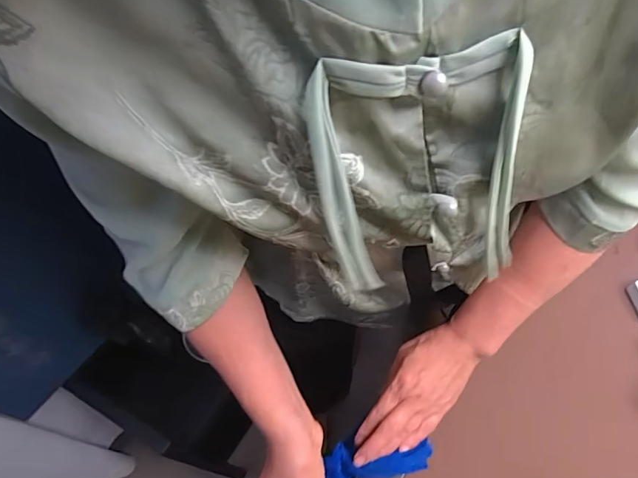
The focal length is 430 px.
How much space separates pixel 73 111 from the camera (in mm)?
217

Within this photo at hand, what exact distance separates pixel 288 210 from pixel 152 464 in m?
1.03

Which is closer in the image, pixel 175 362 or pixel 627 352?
pixel 627 352

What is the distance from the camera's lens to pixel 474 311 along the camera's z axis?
0.42 metres

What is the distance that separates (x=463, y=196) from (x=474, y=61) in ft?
0.25

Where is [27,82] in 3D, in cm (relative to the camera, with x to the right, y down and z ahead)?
(-12.0, -6.4, 20.7)

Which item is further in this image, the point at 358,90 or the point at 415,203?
the point at 415,203

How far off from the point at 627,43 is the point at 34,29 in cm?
25.9

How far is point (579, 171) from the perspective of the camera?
243mm

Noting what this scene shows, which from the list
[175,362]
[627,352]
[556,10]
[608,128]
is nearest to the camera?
[556,10]

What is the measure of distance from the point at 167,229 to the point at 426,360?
281 mm

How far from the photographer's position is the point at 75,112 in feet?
0.71

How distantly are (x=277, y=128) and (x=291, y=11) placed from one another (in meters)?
0.05

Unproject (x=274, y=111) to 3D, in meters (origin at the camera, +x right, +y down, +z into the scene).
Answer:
(-0.019, -0.059, 0.217)

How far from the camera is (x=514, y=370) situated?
1.736 feet

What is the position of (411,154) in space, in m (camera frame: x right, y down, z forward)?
(0.050, -0.044, 0.229)

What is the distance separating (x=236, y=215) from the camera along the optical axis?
26.2 cm

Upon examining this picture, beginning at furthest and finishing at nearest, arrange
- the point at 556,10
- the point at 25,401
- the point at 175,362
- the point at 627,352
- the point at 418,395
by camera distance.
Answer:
the point at 175,362
the point at 25,401
the point at 627,352
the point at 418,395
the point at 556,10

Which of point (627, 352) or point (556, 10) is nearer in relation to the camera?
point (556, 10)

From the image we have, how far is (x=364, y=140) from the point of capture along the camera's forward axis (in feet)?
0.76

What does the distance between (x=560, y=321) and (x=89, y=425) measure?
0.94 m

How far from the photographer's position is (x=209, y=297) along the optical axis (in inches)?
14.99

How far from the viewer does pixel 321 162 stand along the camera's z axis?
22.4cm
